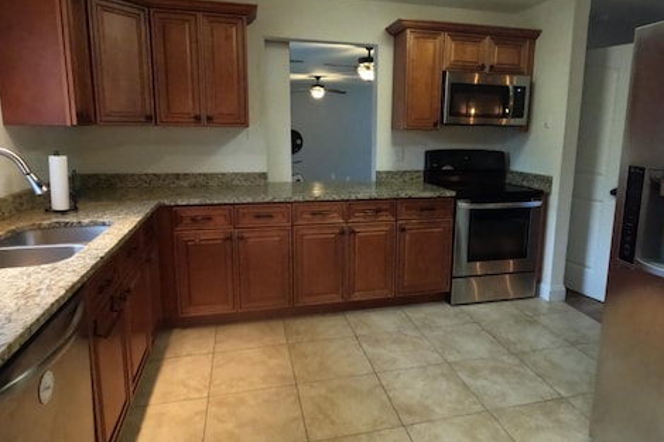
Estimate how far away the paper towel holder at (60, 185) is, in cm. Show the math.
Opposite edges: (60, 153), (63, 212)
True size ≈ 32.7 cm
Apparent size = √((63 - 60)² + (212 - 153)²) = 59 px
Focal length ≈ 420 px
Depth = focal length · true size / apparent size = 420 · 32.7 / 59 = 232.8 cm
